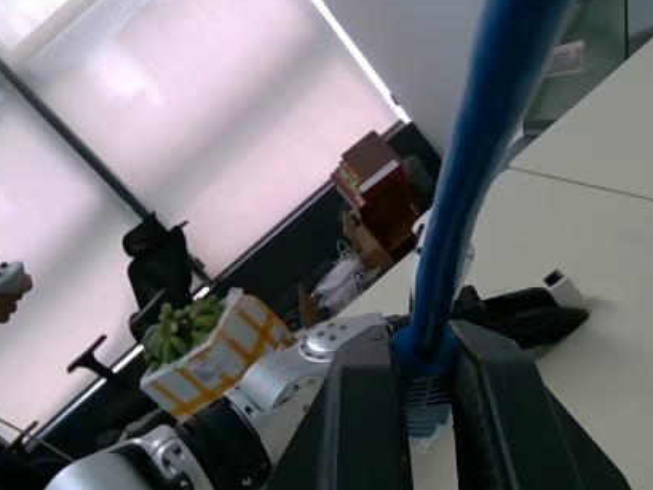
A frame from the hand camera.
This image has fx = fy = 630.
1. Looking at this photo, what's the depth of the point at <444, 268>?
approximately 77mm
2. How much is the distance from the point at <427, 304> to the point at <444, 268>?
approximately 8mm
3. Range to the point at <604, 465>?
approximately 64mm
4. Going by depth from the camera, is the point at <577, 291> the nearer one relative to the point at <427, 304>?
no
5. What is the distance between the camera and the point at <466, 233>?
approximately 73mm
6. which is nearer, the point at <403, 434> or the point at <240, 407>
the point at <403, 434>
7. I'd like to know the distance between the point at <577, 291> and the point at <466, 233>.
approximately 393mm
